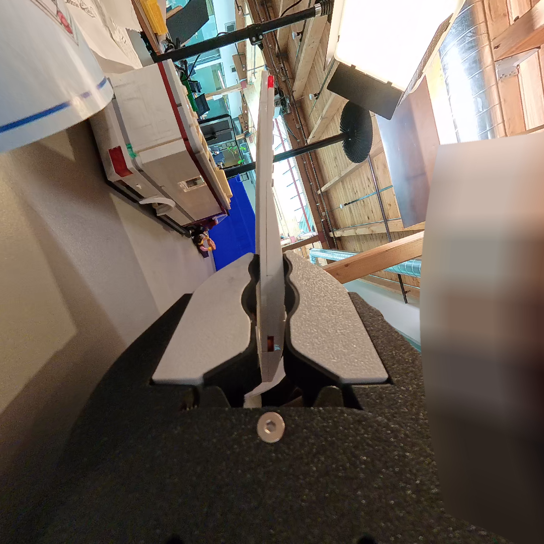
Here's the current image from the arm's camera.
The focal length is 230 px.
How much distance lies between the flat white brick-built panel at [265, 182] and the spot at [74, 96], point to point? Around 7.3 cm.
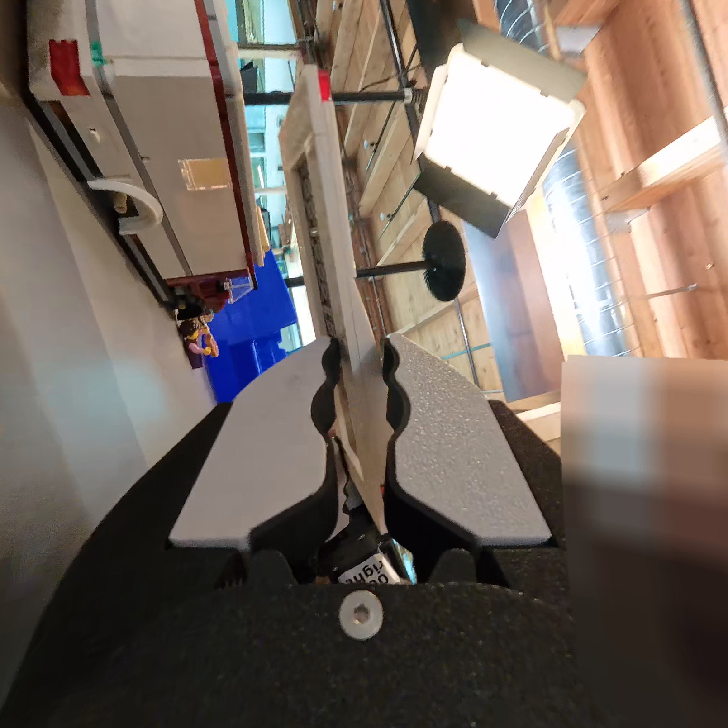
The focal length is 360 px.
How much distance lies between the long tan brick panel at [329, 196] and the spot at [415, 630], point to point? Around 11.3 cm.
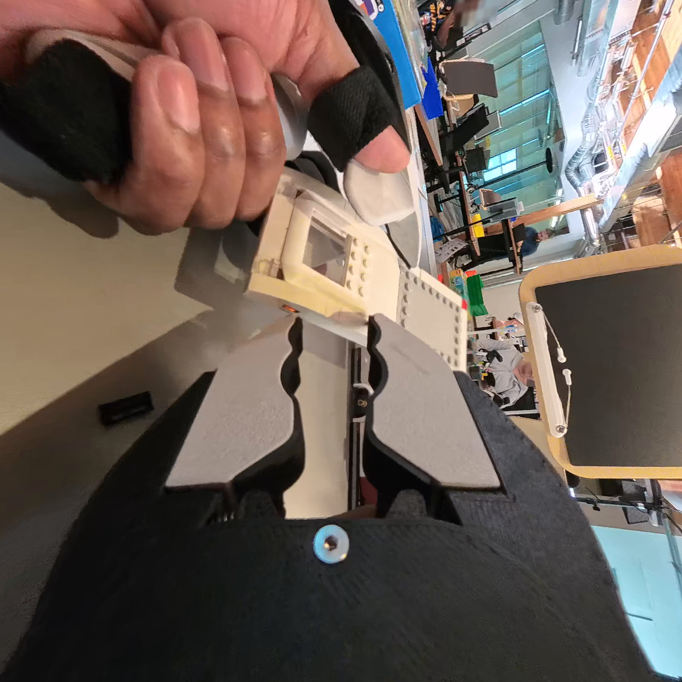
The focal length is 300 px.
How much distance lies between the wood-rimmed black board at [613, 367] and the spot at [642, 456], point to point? Around 13.0 cm.
